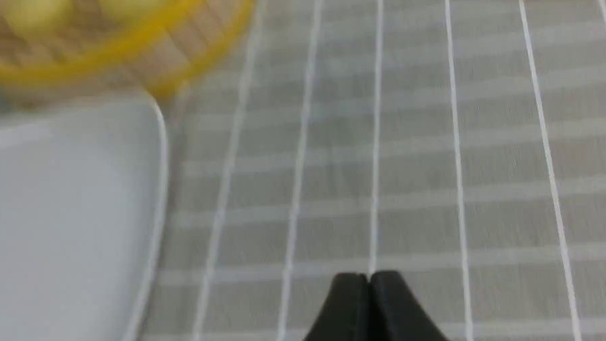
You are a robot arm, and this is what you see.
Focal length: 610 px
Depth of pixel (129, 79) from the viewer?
That's 42.9 cm.
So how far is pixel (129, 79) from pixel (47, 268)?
About 13.5 cm apart.
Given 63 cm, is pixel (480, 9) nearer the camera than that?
yep
